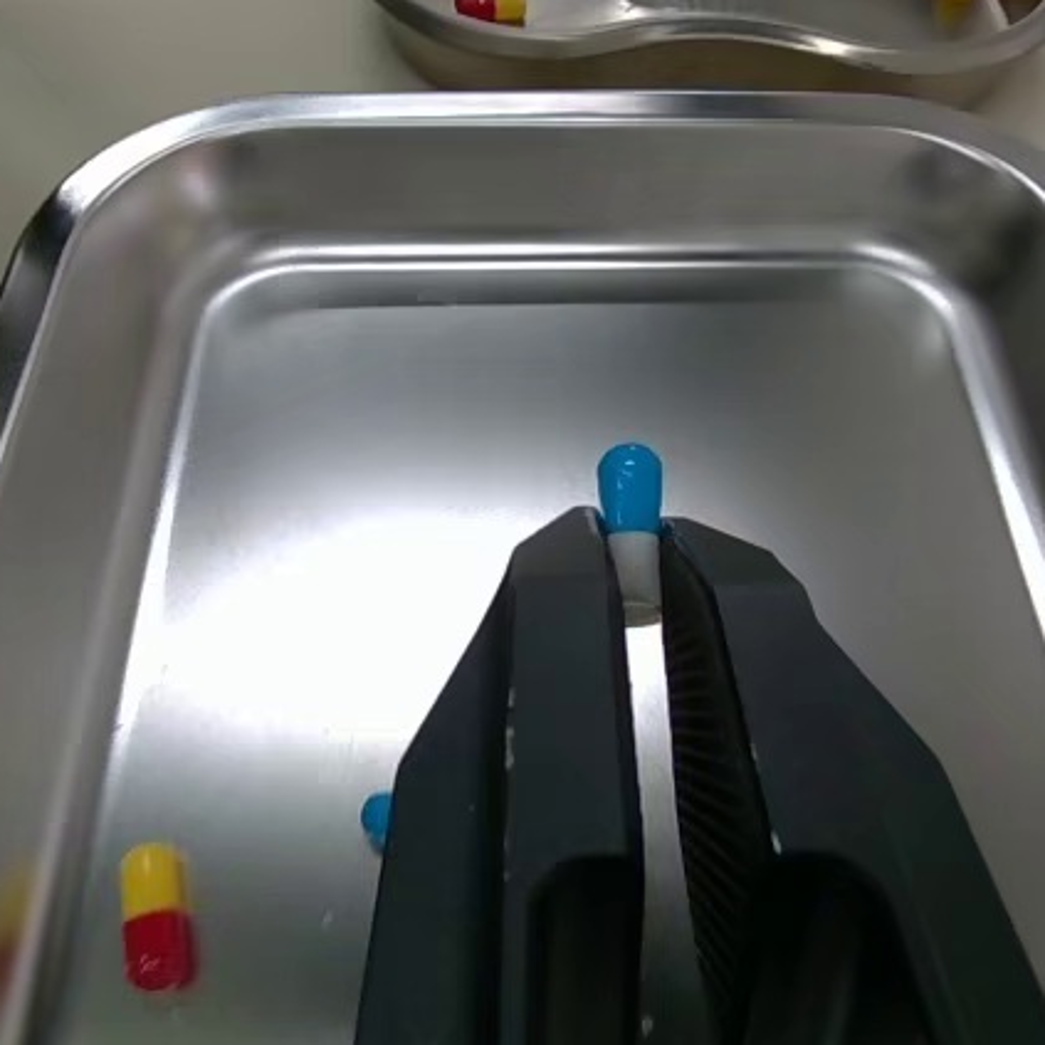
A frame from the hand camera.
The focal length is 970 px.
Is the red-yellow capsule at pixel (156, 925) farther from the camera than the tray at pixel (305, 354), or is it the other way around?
The farther one is the tray.

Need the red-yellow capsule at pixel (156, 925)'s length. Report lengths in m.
I'd put the red-yellow capsule at pixel (156, 925) at 0.019 m.

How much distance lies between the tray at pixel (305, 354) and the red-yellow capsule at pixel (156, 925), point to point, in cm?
Around 10.9 cm.

